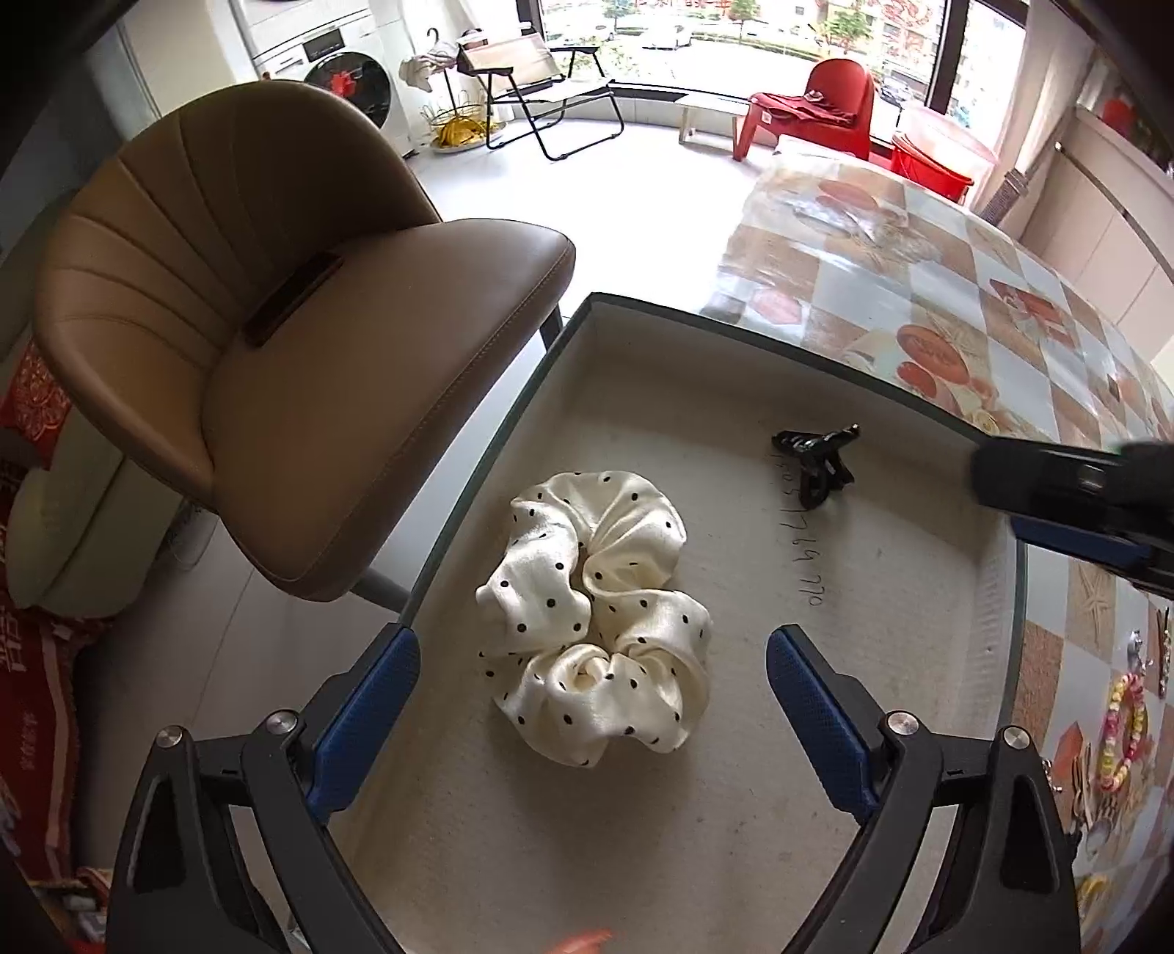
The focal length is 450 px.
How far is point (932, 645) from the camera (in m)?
0.139
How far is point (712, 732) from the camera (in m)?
0.136
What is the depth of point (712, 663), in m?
0.146
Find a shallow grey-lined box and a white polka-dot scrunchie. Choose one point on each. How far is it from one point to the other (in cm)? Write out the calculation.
Shallow grey-lined box: at (918, 661), depth: about 13.7 cm
White polka-dot scrunchie: at (599, 613), depth: about 13.5 cm
Offset across the image: about 13.1 cm
Depth offset = 13.7 - 13.5 = 0.2 cm
Distance = sqrt(offset across the image^2 + depth offset^2) = sqrt(13.1^2 + 0.2^2) = 13.1 cm
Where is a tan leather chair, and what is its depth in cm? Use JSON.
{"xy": [294, 368], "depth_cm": 40.6}
